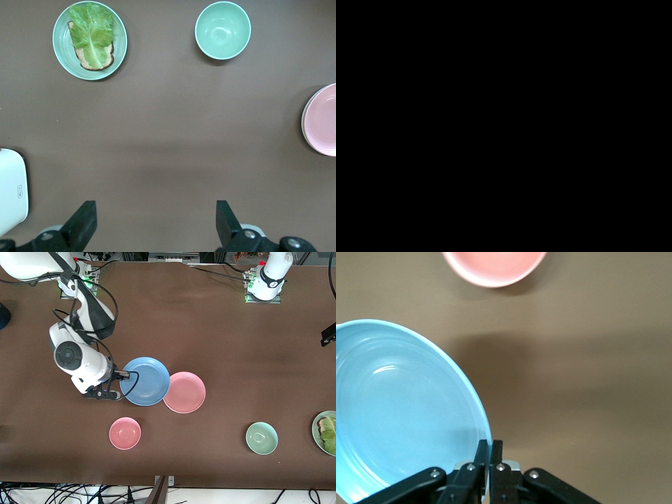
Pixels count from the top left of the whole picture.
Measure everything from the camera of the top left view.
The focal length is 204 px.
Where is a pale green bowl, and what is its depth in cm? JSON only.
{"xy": [224, 30], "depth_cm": 52.7}
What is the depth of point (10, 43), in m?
0.563
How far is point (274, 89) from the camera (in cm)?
55.2
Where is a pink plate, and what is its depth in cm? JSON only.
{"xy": [323, 120], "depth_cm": 55.2}
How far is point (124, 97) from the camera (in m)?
0.571
